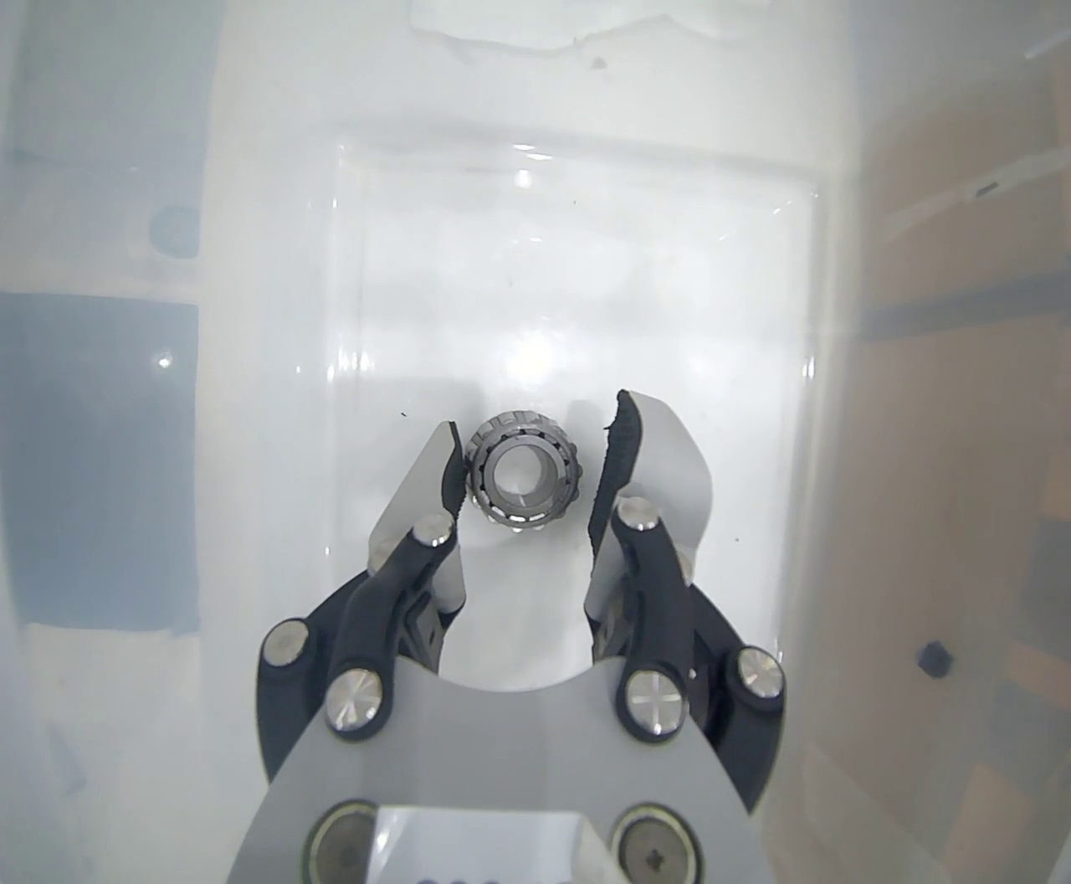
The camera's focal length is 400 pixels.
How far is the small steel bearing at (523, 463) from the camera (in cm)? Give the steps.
Physical size ≈ 3.5 cm
Opposite edges: (518, 411), (530, 528)
Size in pixels = √((530 - 518)² + (528 - 411)²) = 118 px
Distance = focal length · physical size / size in pixels = 400 · 3.5 / 118 = 11.9 cm
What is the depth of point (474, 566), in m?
0.138
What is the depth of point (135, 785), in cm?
13.6
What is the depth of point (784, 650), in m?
0.146
